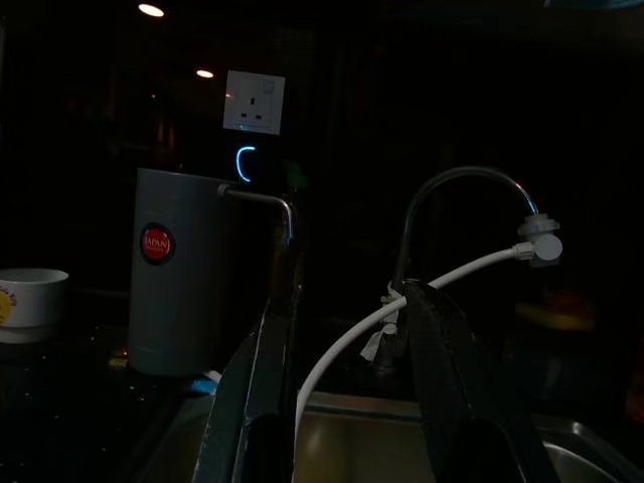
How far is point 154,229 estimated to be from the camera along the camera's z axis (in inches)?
18.09

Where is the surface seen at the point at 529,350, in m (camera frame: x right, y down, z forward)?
(0.290, 0.169, 0.572)

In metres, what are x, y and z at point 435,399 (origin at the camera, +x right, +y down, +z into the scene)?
(0.022, 0.033, 0.080)

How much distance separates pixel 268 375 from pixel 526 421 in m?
0.04

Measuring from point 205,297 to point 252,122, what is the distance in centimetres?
26.1

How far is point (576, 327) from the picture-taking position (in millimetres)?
546

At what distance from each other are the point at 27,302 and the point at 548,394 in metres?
0.69

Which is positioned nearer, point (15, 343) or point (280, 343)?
point (280, 343)

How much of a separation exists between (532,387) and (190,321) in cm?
47.1

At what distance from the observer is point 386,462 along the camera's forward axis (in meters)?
0.47

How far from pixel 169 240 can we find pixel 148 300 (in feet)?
0.25

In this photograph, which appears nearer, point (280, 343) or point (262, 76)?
point (280, 343)

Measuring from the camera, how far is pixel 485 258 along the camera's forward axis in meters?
0.45

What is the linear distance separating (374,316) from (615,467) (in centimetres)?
32.5

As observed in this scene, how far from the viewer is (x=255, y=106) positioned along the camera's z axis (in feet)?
1.92

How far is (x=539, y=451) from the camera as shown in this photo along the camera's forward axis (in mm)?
62

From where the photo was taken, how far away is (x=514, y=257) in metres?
0.45

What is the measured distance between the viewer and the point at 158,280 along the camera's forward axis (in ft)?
1.52

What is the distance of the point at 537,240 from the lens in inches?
17.47

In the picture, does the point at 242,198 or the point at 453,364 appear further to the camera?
the point at 242,198

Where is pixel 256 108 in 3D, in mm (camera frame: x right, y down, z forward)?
(-98, -177, 587)
